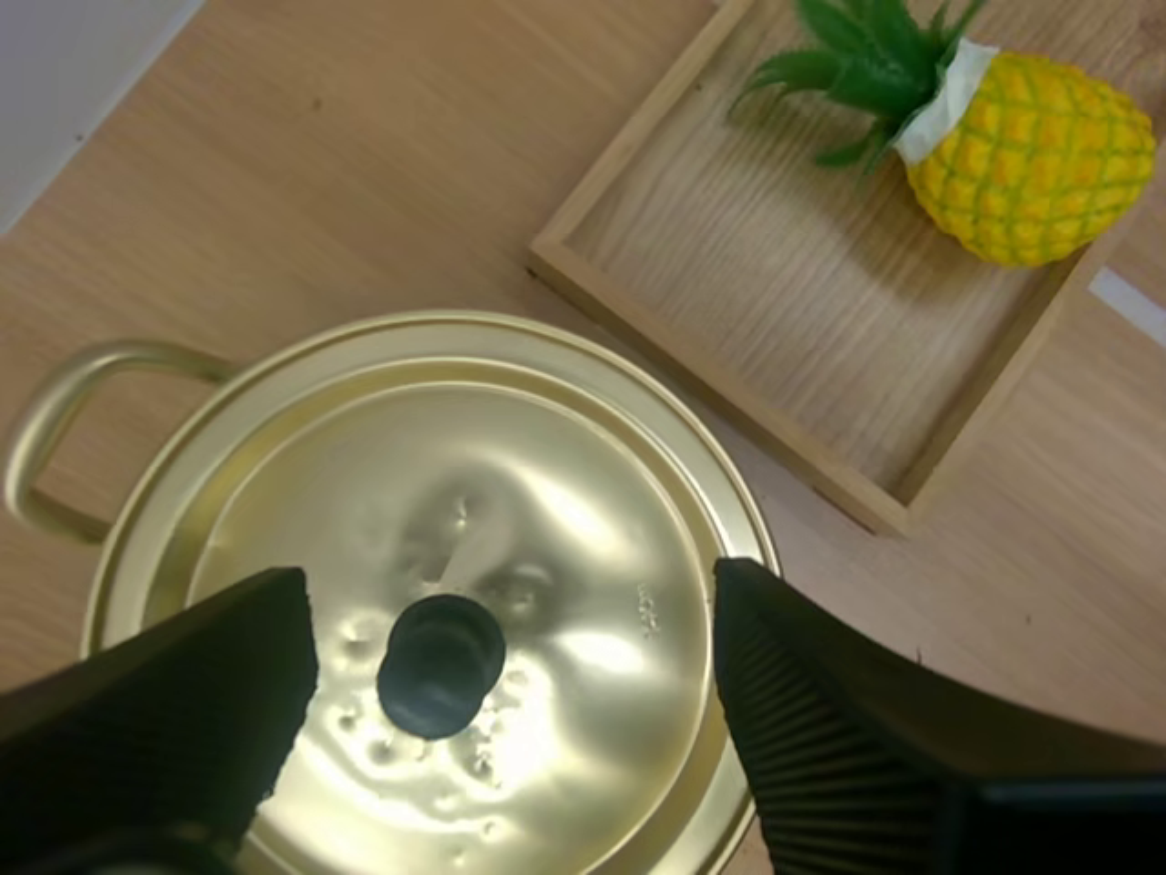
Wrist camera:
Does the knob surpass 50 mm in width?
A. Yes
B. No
B
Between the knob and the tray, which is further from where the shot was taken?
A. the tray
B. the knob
A
